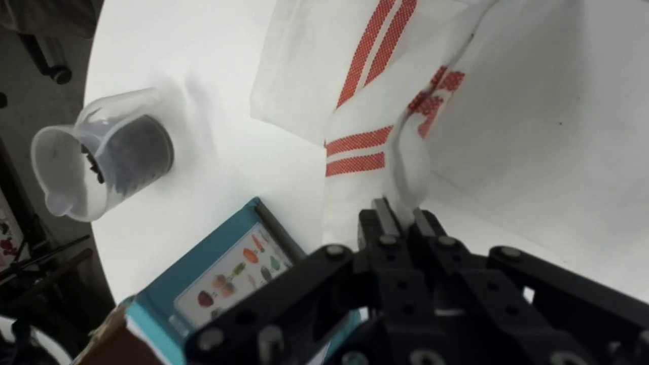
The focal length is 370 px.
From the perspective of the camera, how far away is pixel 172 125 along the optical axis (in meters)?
0.358

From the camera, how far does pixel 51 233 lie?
5.916 feet

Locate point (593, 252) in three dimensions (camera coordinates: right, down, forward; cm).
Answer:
(19.0, 4.9, 26.4)

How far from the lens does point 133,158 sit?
318 millimetres

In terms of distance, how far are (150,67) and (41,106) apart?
155.0 cm

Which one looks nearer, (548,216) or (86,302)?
(548,216)

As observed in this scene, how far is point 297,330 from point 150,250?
0.397 meters

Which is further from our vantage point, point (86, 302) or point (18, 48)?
point (86, 302)

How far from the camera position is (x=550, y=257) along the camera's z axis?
0.276 meters

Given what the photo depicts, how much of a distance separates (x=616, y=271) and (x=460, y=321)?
242 mm

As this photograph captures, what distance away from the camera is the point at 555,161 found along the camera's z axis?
250mm

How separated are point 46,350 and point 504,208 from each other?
1.687 metres

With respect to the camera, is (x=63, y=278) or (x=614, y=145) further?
(x=63, y=278)

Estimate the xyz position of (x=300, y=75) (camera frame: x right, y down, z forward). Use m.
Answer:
(-0.019, -0.084, 0.292)

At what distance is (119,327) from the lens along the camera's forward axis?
231 mm

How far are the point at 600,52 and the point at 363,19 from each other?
0.478 feet

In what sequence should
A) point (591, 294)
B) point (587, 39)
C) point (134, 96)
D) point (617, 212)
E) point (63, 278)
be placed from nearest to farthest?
point (591, 294), point (587, 39), point (617, 212), point (134, 96), point (63, 278)

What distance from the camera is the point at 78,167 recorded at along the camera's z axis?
1.038 ft

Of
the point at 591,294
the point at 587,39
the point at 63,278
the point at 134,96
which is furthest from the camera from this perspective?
the point at 63,278

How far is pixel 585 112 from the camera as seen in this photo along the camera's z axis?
234mm

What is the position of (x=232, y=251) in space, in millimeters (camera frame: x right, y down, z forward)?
(-72, 54, 293)

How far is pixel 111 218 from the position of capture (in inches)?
17.53

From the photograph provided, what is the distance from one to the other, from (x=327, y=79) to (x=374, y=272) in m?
0.205
